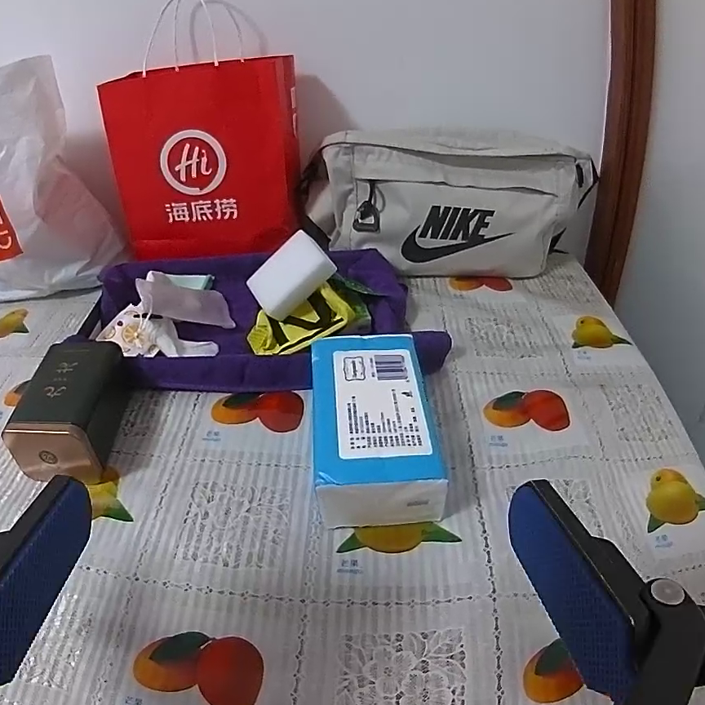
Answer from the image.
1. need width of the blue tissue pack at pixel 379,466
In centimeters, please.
~8.7 centimeters.
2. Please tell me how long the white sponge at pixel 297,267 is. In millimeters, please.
~82 millimeters.
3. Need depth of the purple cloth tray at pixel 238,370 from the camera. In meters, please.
~0.459 meters.
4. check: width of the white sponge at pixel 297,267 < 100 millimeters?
Yes.
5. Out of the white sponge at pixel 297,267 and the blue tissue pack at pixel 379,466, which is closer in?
The blue tissue pack.
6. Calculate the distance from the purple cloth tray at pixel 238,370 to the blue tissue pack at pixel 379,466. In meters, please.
~0.184 meters.
